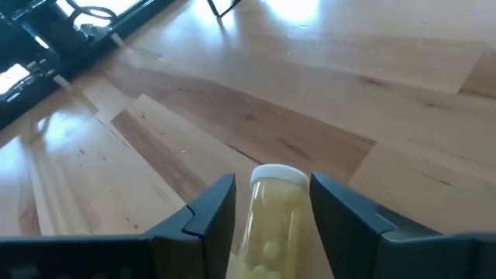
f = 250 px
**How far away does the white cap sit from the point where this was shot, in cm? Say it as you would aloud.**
twelve centimetres

